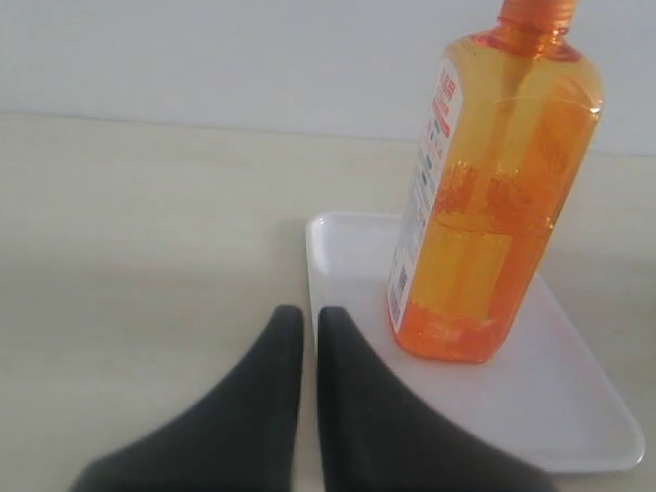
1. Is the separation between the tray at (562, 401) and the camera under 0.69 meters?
yes
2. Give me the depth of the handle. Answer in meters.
handle not visible
